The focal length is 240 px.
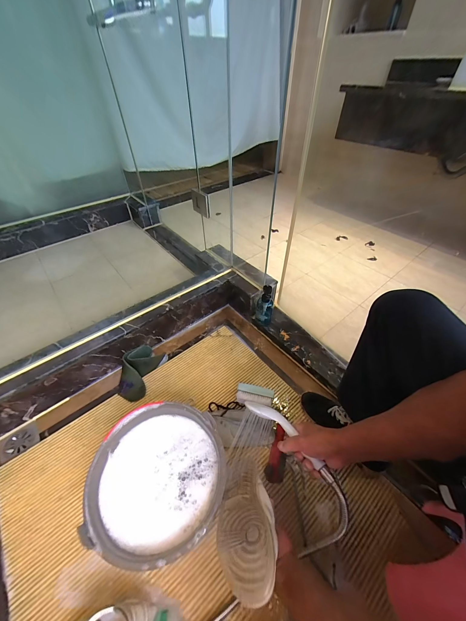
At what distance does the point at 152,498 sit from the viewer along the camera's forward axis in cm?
49.5

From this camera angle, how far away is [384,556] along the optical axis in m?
0.53

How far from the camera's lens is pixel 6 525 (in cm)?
57.7

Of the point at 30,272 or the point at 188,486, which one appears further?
the point at 30,272

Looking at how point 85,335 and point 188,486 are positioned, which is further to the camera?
point 85,335

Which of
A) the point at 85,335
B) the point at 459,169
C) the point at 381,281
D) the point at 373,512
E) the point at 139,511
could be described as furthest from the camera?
the point at 459,169

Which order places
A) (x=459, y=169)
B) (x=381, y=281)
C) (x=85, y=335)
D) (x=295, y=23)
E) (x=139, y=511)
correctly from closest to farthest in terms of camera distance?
(x=139, y=511) < (x=85, y=335) < (x=295, y=23) < (x=381, y=281) < (x=459, y=169)

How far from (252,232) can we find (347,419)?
1.17m

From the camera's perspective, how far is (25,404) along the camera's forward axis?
2.345ft

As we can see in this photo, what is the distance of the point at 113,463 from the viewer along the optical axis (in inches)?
20.99

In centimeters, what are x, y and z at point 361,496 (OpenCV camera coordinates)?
(33.1, 47.8, 60.4)

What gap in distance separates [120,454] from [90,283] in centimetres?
96.0

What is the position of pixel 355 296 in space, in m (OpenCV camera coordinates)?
(0.590, -0.069, 1.131)

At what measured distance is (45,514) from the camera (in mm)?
588

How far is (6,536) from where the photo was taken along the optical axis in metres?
0.56

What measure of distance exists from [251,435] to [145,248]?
119.5cm

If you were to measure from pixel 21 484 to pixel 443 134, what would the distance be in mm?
2148

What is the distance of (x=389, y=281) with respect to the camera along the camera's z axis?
3.911ft

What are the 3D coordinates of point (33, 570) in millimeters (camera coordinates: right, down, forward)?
(-445, 578, 523)

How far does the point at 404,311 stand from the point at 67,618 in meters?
0.93

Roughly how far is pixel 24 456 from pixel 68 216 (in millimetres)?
1309

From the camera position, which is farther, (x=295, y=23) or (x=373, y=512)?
(x=295, y=23)

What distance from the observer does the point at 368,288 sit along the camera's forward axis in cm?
116.7
